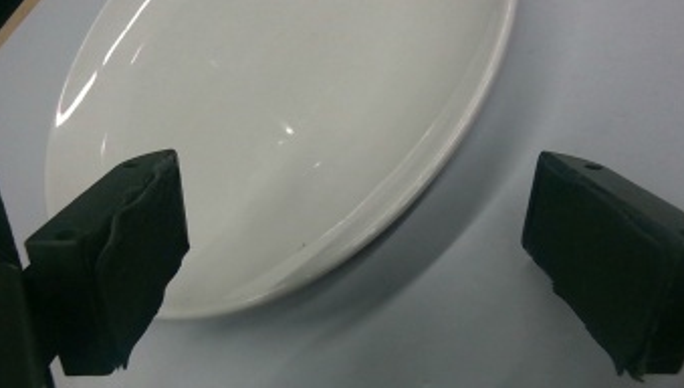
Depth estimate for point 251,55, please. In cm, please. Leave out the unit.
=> 16.8
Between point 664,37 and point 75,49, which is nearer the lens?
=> point 664,37
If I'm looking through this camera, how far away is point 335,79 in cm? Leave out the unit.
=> 14.5
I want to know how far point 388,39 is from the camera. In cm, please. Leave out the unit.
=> 14.2
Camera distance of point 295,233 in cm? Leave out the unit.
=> 13.0
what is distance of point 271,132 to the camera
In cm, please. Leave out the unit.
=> 14.9
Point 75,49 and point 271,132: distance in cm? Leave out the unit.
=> 16.4
